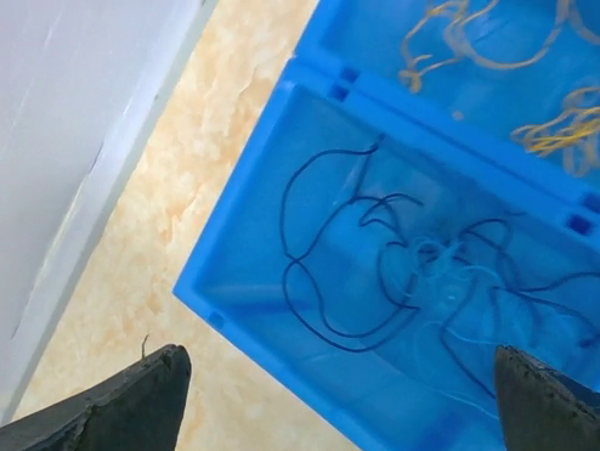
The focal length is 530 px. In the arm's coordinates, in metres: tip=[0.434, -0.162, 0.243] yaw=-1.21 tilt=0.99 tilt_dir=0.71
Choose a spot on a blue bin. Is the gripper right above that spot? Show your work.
Blue bin: at (389, 258)
Spot straight below the gripper: (493, 331)
Gap right in the image ≈ -0.071 m
Gap up in the image ≈ 0.050 m
Image right, in the arm's axes = (cos(yaw), sin(yaw)) = (cos(-1.21), sin(-1.21)) = (0.353, -0.936)
Image up, in the arm's axes = (-sin(yaw), cos(yaw)) = (0.936, 0.353)
Move = gap right × image right + gap up × image up = -0.071 × (0.353, -0.936) + 0.050 × (0.936, 0.353) = (0.022, 0.084) m
Goal = tip + move = (0.434, -0.162) + (0.022, 0.084) = (0.456, -0.078) m
Distance to move = √(0.022² + 0.084²) = 0.087 m
Lined up (within 0.02 m)? 0.087 ≥ 0.02, so no
